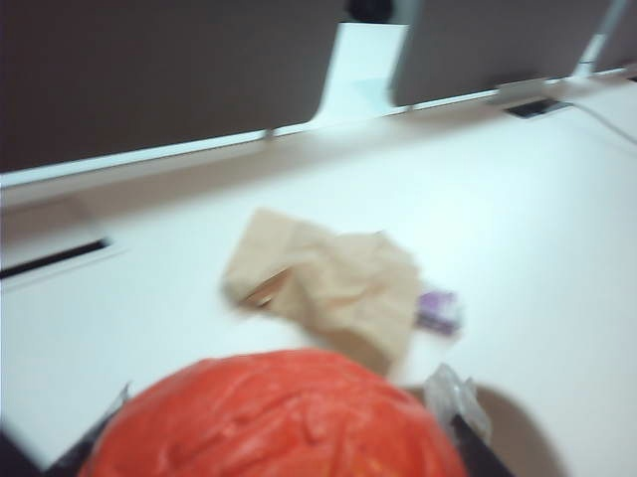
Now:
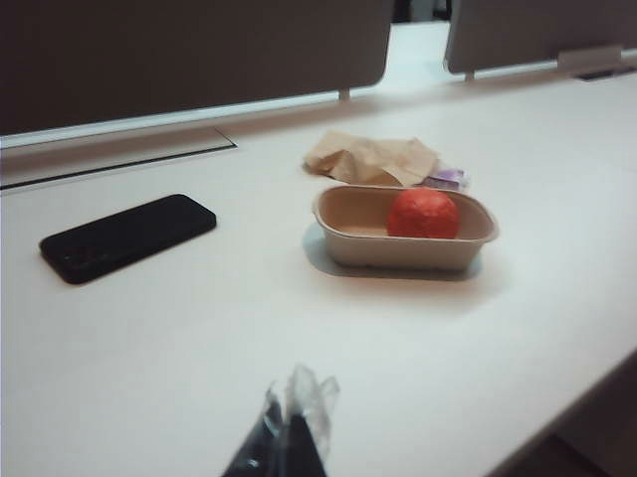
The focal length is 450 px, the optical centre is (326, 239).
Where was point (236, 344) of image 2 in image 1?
out of view
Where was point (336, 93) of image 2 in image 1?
[259, 133]
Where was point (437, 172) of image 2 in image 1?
[420, 298]
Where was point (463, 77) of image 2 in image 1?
[404, 108]
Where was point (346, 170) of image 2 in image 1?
[294, 303]
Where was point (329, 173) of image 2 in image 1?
[267, 307]
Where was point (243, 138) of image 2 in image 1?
[119, 222]
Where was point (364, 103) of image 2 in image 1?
[294, 149]
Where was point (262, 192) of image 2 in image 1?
[155, 365]
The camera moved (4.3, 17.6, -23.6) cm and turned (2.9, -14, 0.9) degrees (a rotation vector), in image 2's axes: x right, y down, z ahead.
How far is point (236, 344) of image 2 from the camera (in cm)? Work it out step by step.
Same point in image 1: out of view, so can't triangulate
Depth ~ 36.9 cm
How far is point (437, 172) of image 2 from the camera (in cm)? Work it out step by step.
Same point in image 1: (420, 298)
Lens distortion: small
Corrected for the turn = (420, 298) rotated by (-2.9, 14, -0.9) degrees = (546, 325)
Disparity in y = 325 - 172 = 153 px
Pixels from centre = 325 - 239 = 86 px
Depth = (focal length * move down - pixels from centre * move ahead) / disparity = (450 * 17.6 - 86 * (-23.6)) / 153 = (7920 - (-2029.6)) / 153 = 9949.6 / 153 = 65.0 cm
